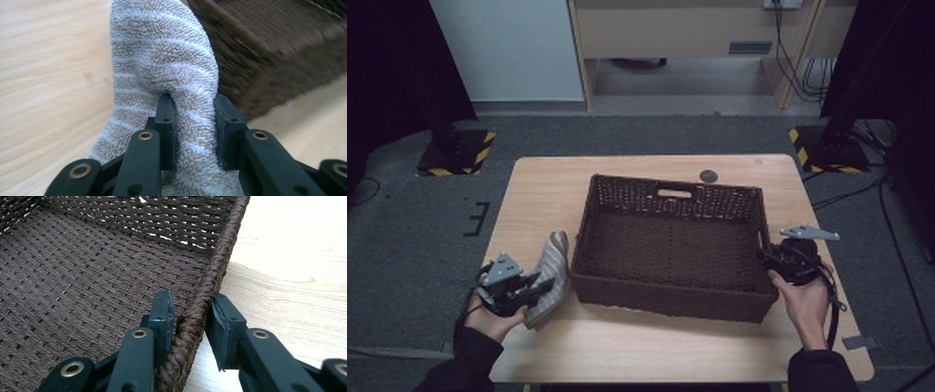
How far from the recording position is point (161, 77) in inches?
3.92

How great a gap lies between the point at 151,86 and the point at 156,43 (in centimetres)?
2.5

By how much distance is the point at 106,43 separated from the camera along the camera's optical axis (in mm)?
281

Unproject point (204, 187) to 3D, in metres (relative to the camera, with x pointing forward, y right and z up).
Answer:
(0.081, 0.014, -0.041)

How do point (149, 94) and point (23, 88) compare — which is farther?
point (23, 88)

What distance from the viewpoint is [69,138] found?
0.630ft

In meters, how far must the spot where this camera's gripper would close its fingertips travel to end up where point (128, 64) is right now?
0.053

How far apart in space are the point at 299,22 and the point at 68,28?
0.414 m

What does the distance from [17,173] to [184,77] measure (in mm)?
192

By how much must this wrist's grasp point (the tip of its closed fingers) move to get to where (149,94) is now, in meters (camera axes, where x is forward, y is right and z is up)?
(0.006, -0.026, 0.010)

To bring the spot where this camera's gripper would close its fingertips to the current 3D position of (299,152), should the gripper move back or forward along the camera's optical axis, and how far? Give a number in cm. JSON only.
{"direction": "forward", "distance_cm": 8.1}

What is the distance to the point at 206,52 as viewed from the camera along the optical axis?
0.098 metres

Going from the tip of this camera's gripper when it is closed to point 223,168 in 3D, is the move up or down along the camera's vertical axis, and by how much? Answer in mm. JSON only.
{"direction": "down", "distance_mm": 26}

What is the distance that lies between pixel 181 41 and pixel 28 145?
0.648ft

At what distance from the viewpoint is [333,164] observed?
62 mm

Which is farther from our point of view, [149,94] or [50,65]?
[50,65]

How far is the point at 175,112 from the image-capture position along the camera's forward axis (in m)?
0.092

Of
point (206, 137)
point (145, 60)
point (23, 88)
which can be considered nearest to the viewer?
point (206, 137)

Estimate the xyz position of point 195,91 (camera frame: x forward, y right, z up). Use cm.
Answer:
(9.2, 1.1, 0.4)

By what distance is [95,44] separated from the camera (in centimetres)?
27.9

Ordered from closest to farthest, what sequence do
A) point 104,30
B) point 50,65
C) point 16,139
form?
1. point 16,139
2. point 50,65
3. point 104,30

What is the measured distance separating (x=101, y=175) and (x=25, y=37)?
1.064 feet

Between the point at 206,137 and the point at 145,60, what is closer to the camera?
the point at 206,137

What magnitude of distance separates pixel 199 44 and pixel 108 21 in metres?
0.274

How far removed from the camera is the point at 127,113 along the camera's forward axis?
0.130m

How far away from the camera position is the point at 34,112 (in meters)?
0.206

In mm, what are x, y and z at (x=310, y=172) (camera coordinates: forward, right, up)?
(66, 51, -28)
